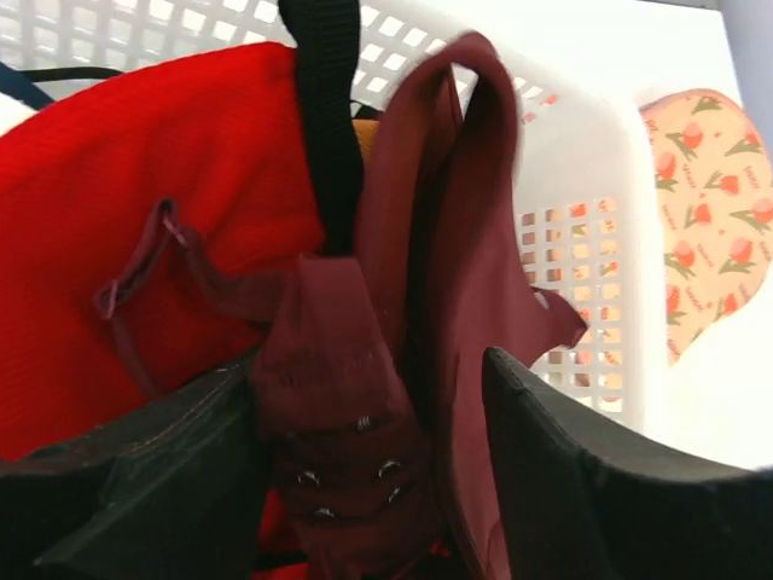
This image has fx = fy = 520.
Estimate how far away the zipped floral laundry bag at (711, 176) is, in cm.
41.5
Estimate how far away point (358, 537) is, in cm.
13.3
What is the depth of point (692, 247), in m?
0.40
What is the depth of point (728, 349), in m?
0.47
